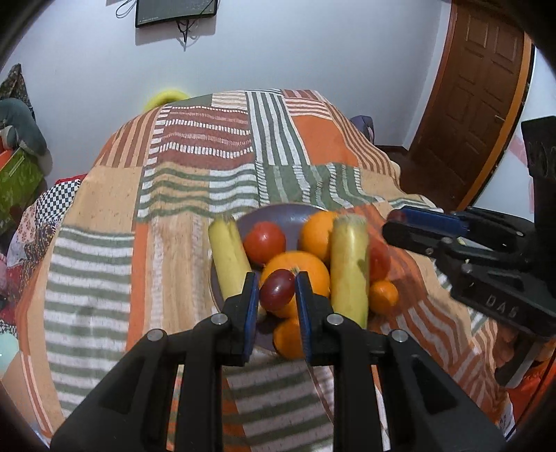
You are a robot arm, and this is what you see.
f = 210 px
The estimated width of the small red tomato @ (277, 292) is 1.9 centimeters.
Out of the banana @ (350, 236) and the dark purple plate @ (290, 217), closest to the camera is the banana.
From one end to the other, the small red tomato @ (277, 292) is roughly 2.8 centimeters.
